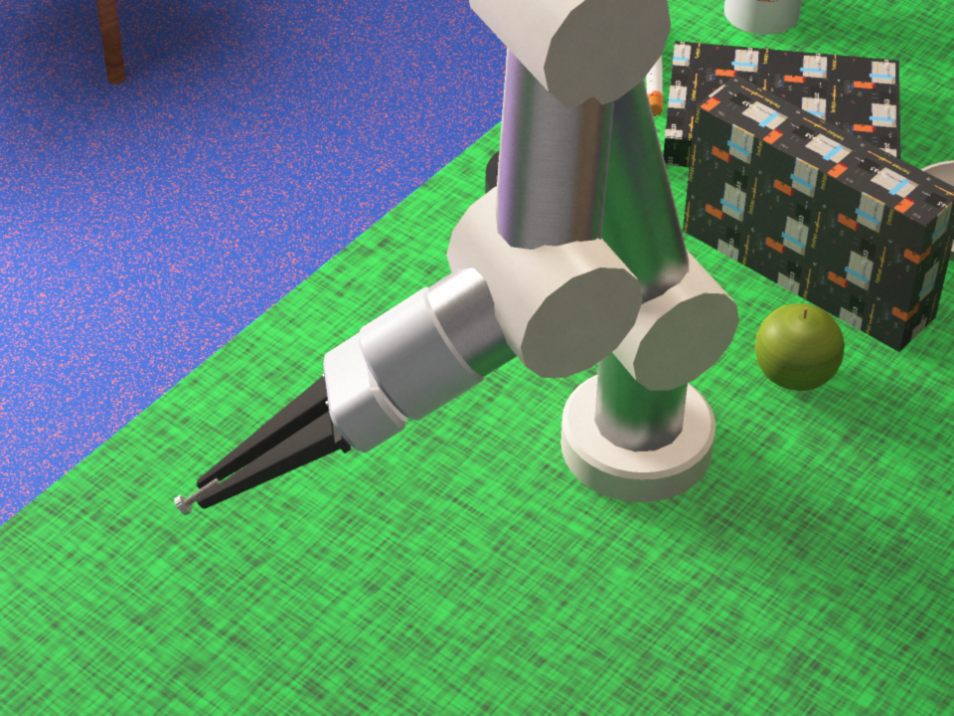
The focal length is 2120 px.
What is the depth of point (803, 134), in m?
1.776
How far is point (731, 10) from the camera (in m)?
2.117
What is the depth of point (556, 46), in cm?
130.3
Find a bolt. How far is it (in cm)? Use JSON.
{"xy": [186, 503], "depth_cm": 148.5}
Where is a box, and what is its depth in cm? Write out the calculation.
Location: (819, 212)
Edge pixels: (692, 147), (944, 278)
Apparent size = sqrt((944 - 692)**2 + (278 - 147)**2) = 284 px
True size ~ 24.2 cm
Distance = focal length * true size / apparent size = 2120 * 24.2 / 284 = 180.6 cm
